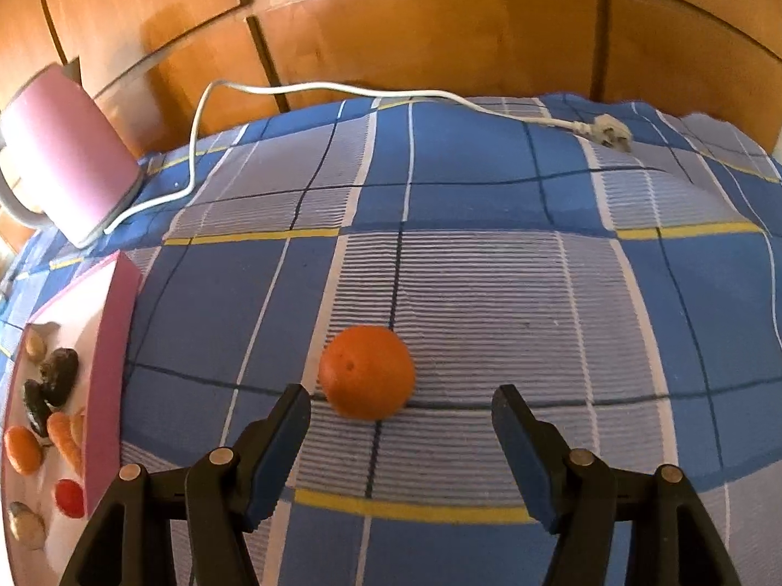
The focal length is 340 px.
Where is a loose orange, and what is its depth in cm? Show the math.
Position in the image: (366, 371)
Opposite edges: (317, 369), (416, 376)
Apparent span = sqrt((416 - 317)^2 + (376 - 369)^2) = 99 px
True span: about 3.8 cm
Distance from the camera = focal length * true span / apparent span = 340 * 3.8 / 99 = 13.1 cm
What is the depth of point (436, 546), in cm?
10.4
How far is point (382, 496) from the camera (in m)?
0.120
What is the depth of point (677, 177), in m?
0.165
